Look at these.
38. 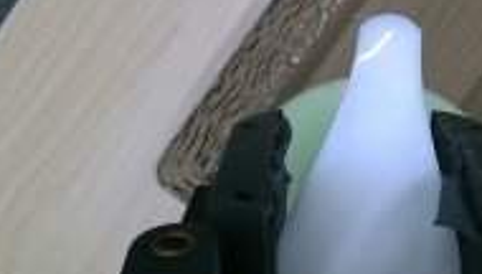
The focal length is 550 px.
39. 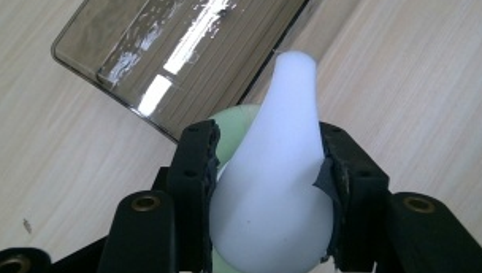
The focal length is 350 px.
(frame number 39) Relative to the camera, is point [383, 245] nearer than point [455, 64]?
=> yes
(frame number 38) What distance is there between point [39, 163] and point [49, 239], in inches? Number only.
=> 2.2
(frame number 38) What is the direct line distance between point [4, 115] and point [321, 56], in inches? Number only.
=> 9.5
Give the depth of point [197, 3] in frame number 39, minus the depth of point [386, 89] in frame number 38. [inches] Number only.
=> 9.5
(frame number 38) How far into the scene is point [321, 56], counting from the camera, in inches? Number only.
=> 14.7
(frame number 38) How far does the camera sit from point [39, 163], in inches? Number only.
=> 16.7
